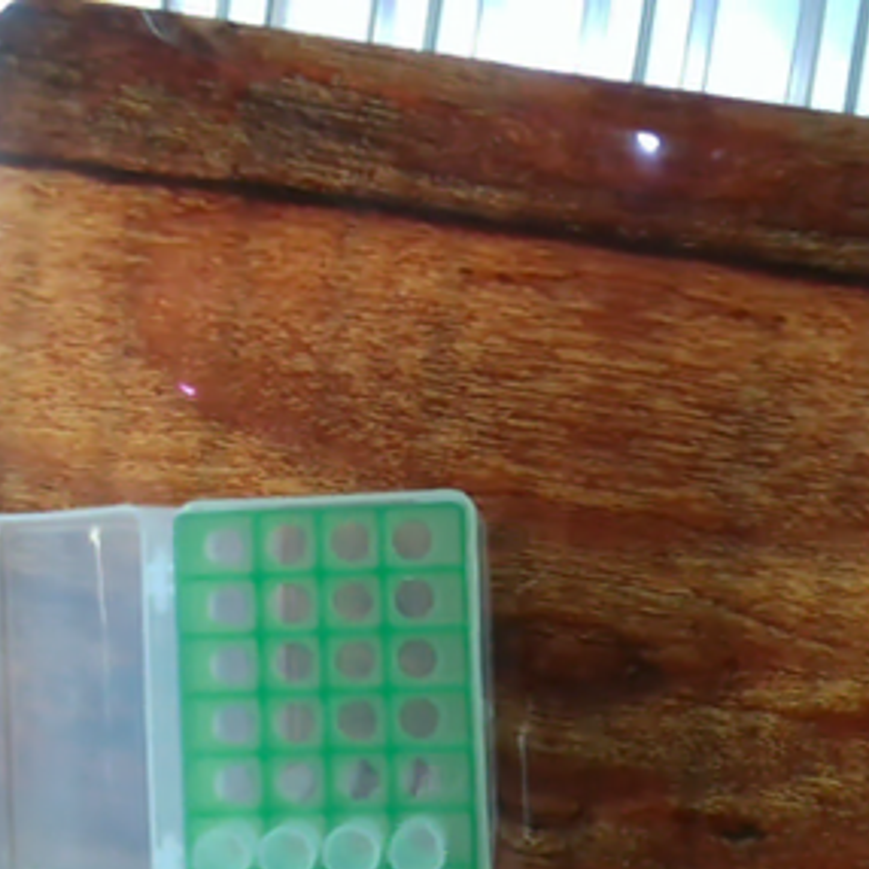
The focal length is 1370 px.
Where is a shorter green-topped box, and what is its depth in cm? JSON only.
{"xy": [326, 581], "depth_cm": 38.6}
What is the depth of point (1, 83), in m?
0.525
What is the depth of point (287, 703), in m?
0.385
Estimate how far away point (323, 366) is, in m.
0.521
